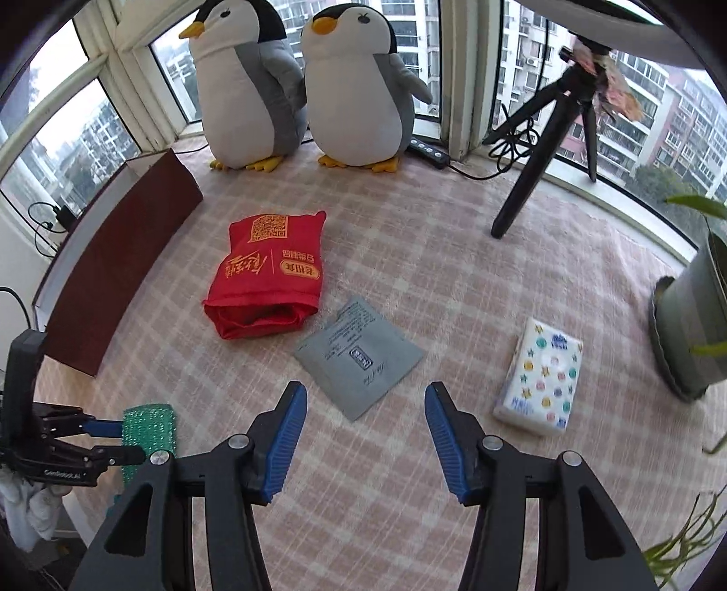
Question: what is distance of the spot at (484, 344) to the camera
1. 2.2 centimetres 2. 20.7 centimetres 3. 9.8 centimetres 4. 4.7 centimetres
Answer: 2. 20.7 centimetres

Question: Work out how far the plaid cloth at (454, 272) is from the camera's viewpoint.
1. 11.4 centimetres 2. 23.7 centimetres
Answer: 2. 23.7 centimetres

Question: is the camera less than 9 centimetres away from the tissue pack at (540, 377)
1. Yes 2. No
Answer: 2. No

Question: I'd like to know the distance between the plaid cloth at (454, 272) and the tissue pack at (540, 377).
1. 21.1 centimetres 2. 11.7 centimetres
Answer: 2. 11.7 centimetres

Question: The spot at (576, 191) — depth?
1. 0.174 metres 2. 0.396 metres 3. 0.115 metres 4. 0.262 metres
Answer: 4. 0.262 metres

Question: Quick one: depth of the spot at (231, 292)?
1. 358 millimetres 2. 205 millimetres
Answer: 2. 205 millimetres

